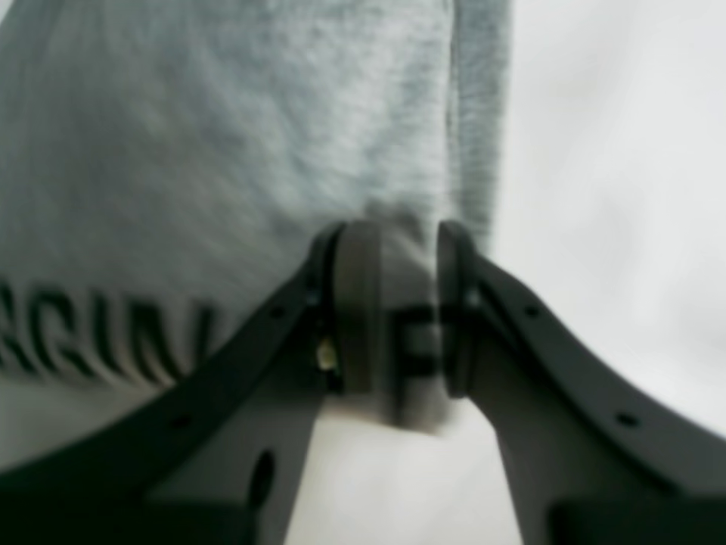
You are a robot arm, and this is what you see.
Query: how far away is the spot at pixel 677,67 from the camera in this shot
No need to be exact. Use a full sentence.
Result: Looking through the camera, the spot at pixel 677,67 is about 13 centimeters away.
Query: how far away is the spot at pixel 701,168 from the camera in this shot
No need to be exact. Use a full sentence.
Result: Looking through the camera, the spot at pixel 701,168 is about 13 centimeters away.
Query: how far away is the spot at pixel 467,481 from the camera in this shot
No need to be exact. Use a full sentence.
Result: Looking through the camera, the spot at pixel 467,481 is about 14 centimeters away.
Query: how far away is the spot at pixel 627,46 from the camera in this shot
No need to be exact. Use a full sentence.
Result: Looking through the camera, the spot at pixel 627,46 is about 13 centimeters away.
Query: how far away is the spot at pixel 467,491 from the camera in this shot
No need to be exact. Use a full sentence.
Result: Looking through the camera, the spot at pixel 467,491 is about 14 centimeters away.
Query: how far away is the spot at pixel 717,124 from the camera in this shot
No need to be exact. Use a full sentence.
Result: Looking through the camera, the spot at pixel 717,124 is about 13 centimeters away.
